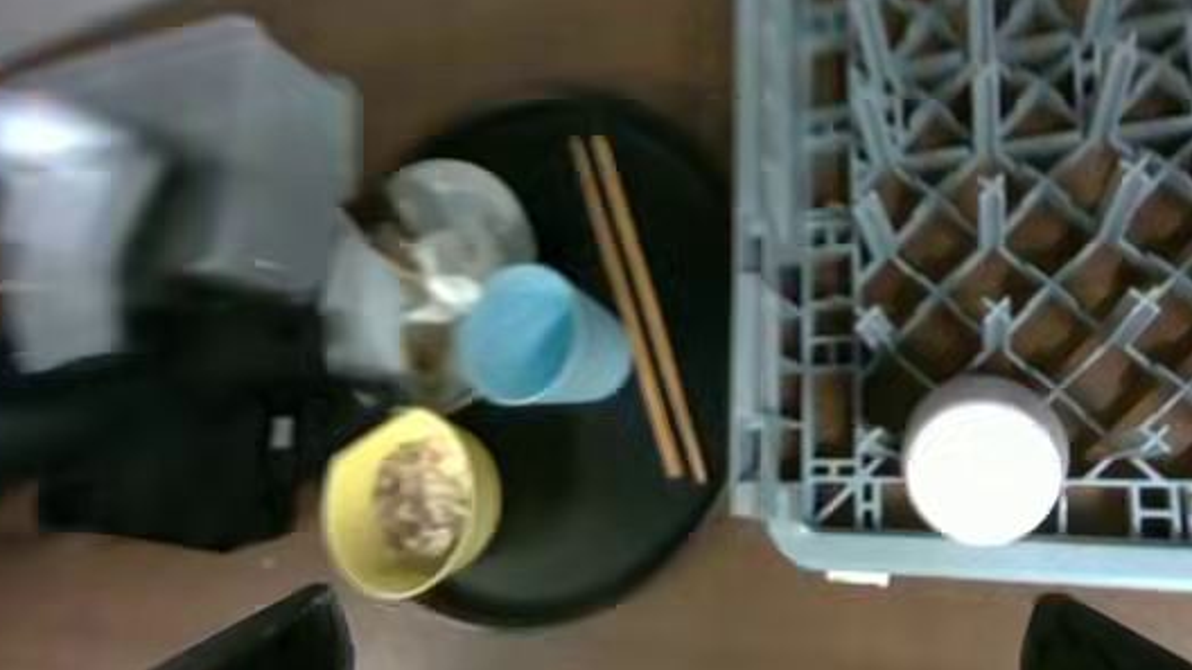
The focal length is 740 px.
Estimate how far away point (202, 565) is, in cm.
59.6
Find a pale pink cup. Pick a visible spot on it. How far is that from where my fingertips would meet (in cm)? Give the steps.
Where the fingertips would meet: pixel (680, 627), depth ≈ 9.5 cm
Pale pink cup: pixel (983, 463), depth ≈ 28.4 cm
Forward = object depth - fingertip depth = 28.4 - 9.5 = 18.9 cm
Right of the fingertips ≈ 11.7 cm
Down from the fingertips ≈ 0.6 cm
Straight-line distance = √(forward² + right² + down²) = √(18.9² + 11.7² + 0.6²) = 22.2 cm
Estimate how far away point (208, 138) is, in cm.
50.5
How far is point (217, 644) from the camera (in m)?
0.07
